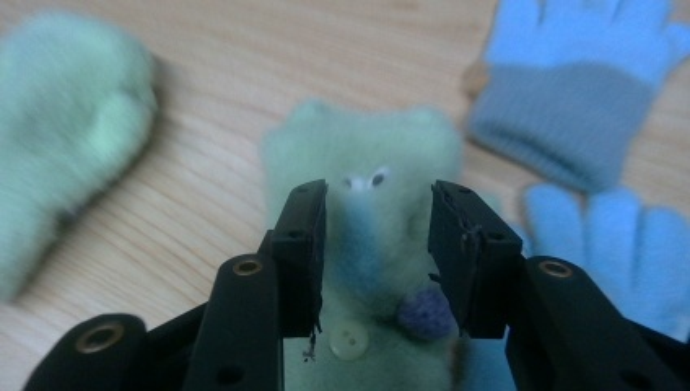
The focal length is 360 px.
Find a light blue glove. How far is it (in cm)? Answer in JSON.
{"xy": [624, 240], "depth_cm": 12.0}
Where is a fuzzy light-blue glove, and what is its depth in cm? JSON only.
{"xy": [583, 56], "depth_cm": 15.5}
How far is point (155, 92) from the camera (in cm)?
16.2
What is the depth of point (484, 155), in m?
0.145
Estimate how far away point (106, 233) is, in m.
0.132
